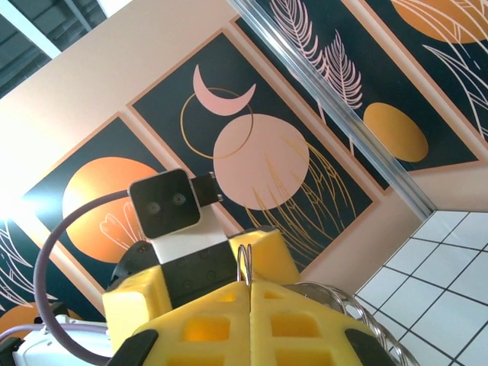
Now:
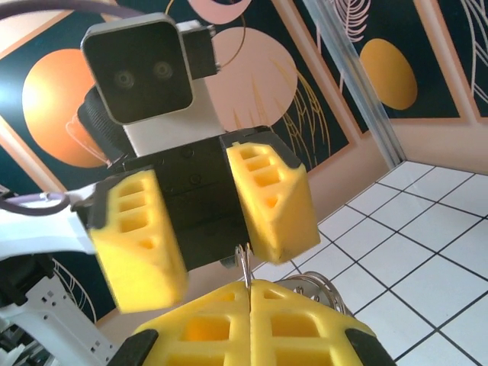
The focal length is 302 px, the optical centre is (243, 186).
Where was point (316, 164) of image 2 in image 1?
[344, 227]
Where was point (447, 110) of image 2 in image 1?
[463, 156]
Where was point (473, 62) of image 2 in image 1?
[473, 109]
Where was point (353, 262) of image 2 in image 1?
[406, 331]
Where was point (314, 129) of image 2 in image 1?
[334, 193]
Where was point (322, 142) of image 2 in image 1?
[345, 205]
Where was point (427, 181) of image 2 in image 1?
[465, 229]
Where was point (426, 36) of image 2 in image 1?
[420, 93]
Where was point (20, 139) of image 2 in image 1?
[60, 244]
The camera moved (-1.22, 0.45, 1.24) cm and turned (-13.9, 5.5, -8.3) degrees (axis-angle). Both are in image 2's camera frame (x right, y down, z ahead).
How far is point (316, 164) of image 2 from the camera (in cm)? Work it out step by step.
Match in image 1: (344, 227)
Lens distortion: small
Corrected for the turn = (344, 227) rotated by (13.9, -5.5, 8.3) degrees = (310, 165)
Disparity in x = 310 - 316 = -6 px, too small to triangulate
Depth ≈ 81.5 cm
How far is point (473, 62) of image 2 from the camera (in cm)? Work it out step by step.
Match in image 1: (473, 109)
Lens distortion: small
Corrected for the turn = (473, 109) rotated by (13.9, -5.5, 8.3) degrees = (460, 67)
Disparity in x = 460 - 473 = -13 px
Pixels from centre = 460 - 243 = 217 px
Depth = (focal length · move right - pixels from centre · move ahead) / disparity = (302 · (-1.22) - 217 · 1.24) / (-13) = (-368.44 - 269.08) / (-13) = -637.52 / (-13) = 49.0 cm
